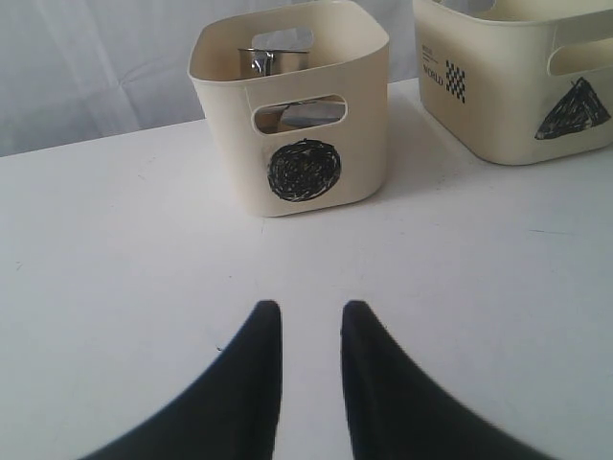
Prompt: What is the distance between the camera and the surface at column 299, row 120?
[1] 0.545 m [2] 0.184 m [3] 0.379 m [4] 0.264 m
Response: 1

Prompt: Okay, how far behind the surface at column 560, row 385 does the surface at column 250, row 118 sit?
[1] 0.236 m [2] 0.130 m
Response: 2

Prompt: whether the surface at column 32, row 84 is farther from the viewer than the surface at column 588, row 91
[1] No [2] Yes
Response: 2

